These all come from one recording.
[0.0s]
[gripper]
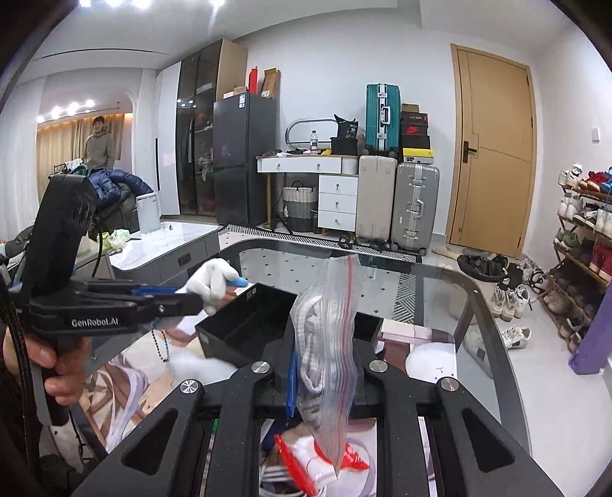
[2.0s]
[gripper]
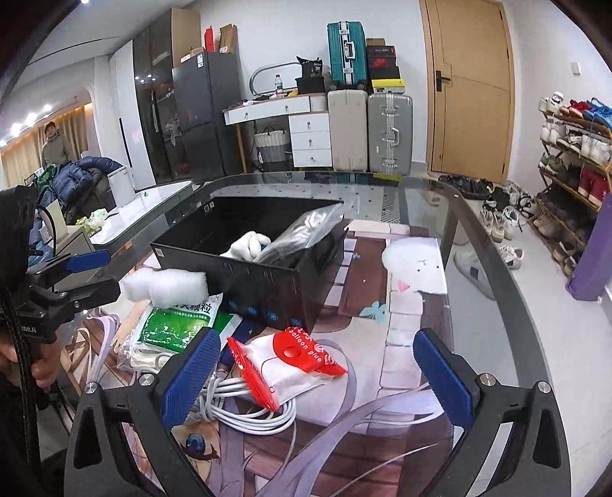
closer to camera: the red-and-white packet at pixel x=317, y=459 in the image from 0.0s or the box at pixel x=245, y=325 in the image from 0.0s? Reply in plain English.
Between the red-and-white packet at pixel x=317, y=459 in the image from 0.0s and the box at pixel x=245, y=325 in the image from 0.0s, the one that comes first in depth is the red-and-white packet.

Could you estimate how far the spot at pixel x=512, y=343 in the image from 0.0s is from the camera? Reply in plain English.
The depth at the spot at pixel x=512, y=343 in the image from 0.0s is 0.76 meters.

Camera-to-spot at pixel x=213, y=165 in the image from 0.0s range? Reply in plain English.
The spot at pixel x=213, y=165 in the image from 0.0s has a depth from the camera of 2.26 meters.

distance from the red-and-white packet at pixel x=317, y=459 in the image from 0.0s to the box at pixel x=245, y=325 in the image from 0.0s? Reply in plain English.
The box at pixel x=245, y=325 in the image from 0.0s lies at a distance from the red-and-white packet at pixel x=317, y=459 in the image from 0.0s of about 0.21 meters.

